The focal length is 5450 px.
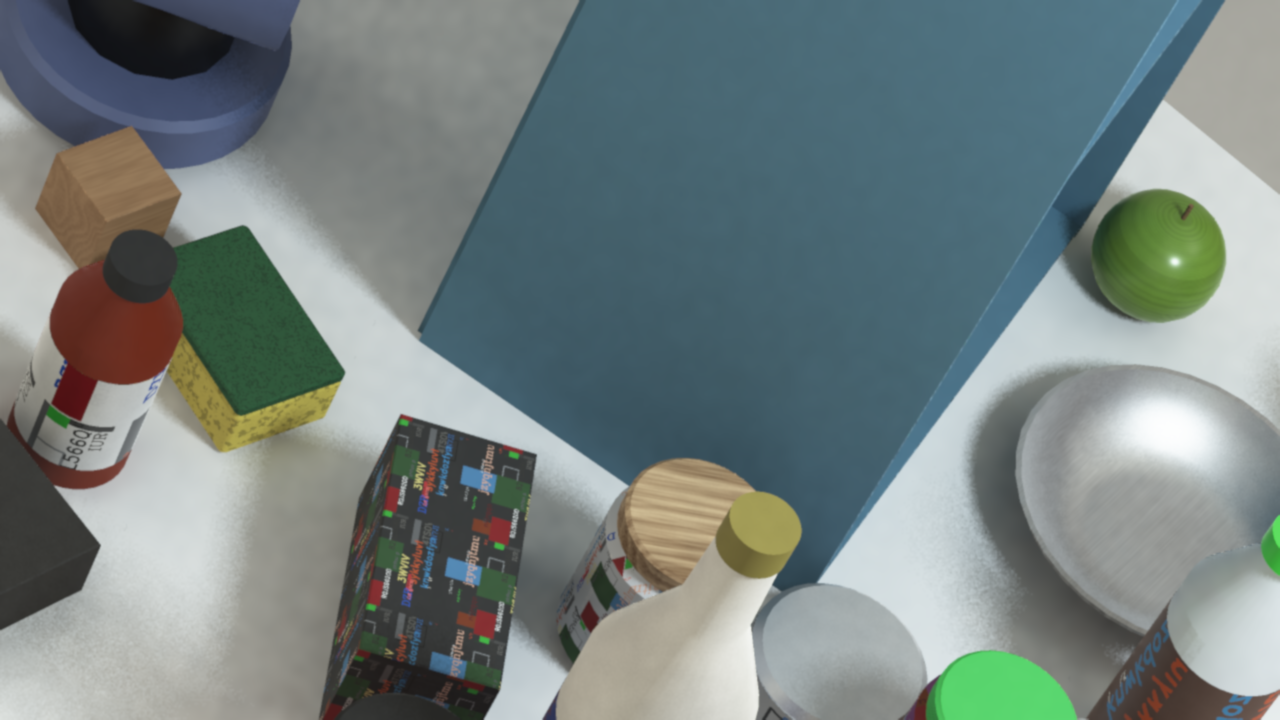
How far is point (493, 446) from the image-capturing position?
7.957ft

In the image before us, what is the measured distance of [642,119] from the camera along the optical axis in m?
2.376

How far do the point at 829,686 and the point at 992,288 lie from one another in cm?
22.2

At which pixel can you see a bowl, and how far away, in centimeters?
(1143, 483), 262.5 centimeters

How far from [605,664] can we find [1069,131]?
11.59 inches

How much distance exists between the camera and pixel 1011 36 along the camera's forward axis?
2241 millimetres

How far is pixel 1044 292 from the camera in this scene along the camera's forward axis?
2.684 meters

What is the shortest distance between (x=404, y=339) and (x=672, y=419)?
139mm

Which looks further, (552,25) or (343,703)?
(552,25)

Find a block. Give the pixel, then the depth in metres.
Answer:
(105,195), 2.472 metres

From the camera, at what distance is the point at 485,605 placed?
2.371 meters

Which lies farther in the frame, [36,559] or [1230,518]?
[1230,518]

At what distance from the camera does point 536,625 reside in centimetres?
246.1

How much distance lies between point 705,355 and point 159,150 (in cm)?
28.2

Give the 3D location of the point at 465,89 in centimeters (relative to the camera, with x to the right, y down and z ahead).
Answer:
(-8.4, -13.1, 264.0)

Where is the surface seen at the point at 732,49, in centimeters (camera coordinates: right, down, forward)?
(3.9, -13.2, 232.4)

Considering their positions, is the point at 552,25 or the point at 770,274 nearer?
the point at 770,274

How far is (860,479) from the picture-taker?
8.026 ft

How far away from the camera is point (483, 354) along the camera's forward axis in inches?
99.23
